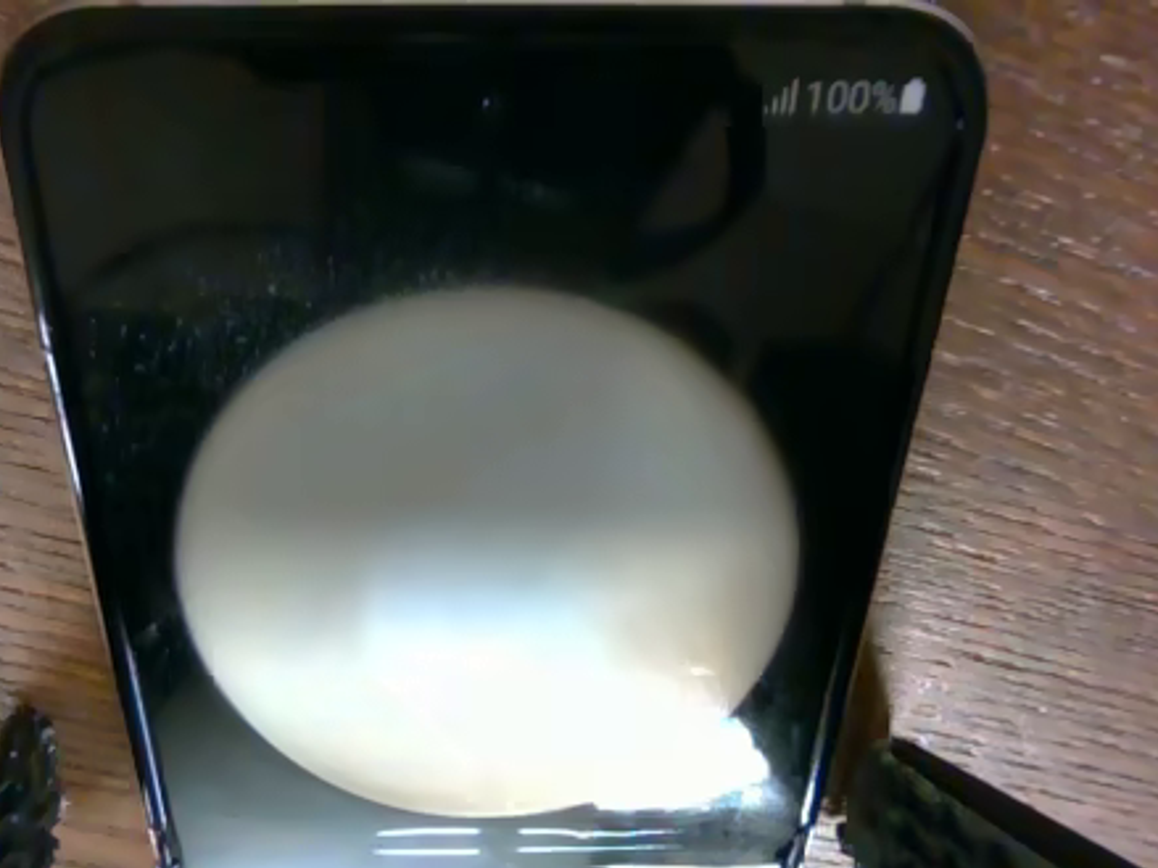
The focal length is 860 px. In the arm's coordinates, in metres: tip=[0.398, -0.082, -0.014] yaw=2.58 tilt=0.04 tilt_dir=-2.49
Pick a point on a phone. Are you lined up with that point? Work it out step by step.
Phone: pixel (692, 162)
Going straight down, the gripper lands at: (460, 779)
Error right in the image ≈ 0.018 m
Error up in the image ≈ 0.066 m
Image right, in the arm's axes = (cos(yaw), sin(yaw)) = (cos(2.58), sin(2.58)) = (-0.846, 0.533)
Image up, in the arm's axes = (-sin(yaw), cos(yaw)) = (-0.533, -0.846)
Move = error right × image right + error up × image up = 0.018 × (-0.846, 0.533) + 0.066 × (-0.533, -0.846) = (-0.050, -0.046) m
Goal = tip + move = (0.398, -0.082) + (-0.050, -0.046) = (0.348, -0.128) m
Distance to move = √((-0.050)² + (-0.046)²) = 0.068 m
Lined up (within 0.02 m)? 0.068 ≥ 0.02, so no
